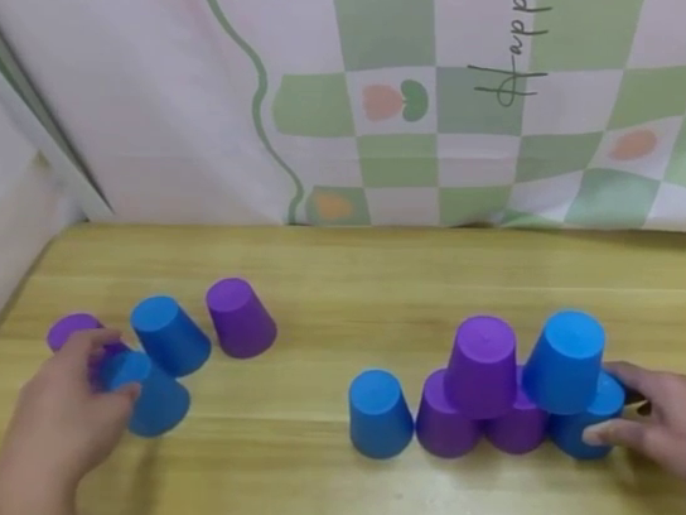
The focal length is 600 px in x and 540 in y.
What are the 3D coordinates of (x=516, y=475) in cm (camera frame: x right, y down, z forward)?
(15.4, 21.1, 54.5)

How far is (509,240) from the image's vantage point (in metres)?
0.71

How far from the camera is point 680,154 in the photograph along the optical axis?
0.59m

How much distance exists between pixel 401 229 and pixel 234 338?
9.70 inches

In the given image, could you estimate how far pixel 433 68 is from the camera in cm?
53.7

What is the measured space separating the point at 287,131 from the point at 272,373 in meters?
0.28

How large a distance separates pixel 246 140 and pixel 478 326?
0.36 m

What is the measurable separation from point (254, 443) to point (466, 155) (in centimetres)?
37.2

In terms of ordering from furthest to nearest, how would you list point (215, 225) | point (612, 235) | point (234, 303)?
point (215, 225) > point (612, 235) > point (234, 303)

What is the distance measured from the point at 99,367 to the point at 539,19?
0.50 m

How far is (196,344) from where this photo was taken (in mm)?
662

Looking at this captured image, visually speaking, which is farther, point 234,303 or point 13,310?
point 13,310

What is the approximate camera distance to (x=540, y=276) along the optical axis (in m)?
0.67

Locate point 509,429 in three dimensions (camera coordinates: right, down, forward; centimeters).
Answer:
(15.0, 16.9, 54.8)

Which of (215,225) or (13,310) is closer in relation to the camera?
(13,310)

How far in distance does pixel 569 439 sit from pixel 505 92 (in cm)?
34.9

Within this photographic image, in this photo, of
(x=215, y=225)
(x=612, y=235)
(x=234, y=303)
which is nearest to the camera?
(x=234, y=303)

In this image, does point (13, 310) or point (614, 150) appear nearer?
point (614, 150)

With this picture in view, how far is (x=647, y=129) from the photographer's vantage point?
23.01 inches

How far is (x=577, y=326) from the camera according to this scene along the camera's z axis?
1.434 ft

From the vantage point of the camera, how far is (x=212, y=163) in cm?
70.5

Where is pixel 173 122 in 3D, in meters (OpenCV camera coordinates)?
(-0.180, -0.162, 0.656)

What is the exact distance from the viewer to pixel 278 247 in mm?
764
